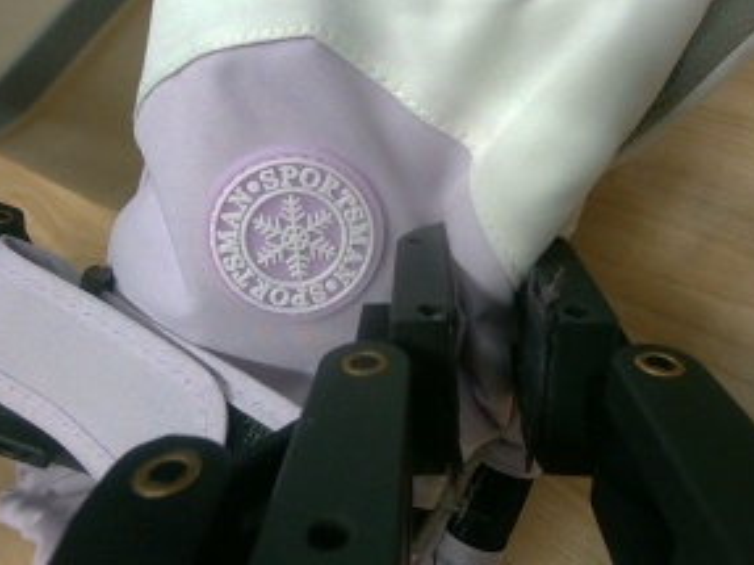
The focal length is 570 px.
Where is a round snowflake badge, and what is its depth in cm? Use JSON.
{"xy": [300, 235], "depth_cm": 9.4}
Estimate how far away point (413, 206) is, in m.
0.095
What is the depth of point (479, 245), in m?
0.093
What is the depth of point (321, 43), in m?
0.086
